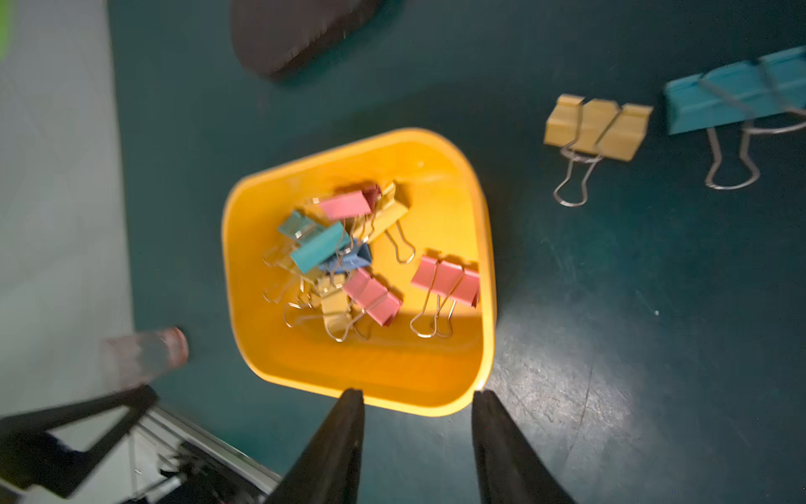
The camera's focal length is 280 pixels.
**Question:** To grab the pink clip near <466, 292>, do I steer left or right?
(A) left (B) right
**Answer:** (B) right

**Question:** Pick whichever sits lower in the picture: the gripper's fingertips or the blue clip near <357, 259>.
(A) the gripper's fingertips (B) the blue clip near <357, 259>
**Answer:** (A) the gripper's fingertips

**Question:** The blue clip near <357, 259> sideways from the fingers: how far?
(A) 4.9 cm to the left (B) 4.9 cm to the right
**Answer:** (A) 4.9 cm to the left

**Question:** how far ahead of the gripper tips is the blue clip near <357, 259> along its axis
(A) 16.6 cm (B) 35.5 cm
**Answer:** (A) 16.6 cm

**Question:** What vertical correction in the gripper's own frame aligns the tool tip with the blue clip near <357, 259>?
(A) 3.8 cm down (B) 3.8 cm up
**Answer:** (A) 3.8 cm down

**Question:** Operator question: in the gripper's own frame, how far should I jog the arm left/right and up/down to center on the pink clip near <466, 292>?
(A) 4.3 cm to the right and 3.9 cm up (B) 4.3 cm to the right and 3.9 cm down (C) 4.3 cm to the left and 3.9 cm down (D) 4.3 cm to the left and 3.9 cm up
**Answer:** (B) 4.3 cm to the right and 3.9 cm down

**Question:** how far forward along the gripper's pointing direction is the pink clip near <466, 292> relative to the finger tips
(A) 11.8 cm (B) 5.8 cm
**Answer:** (A) 11.8 cm

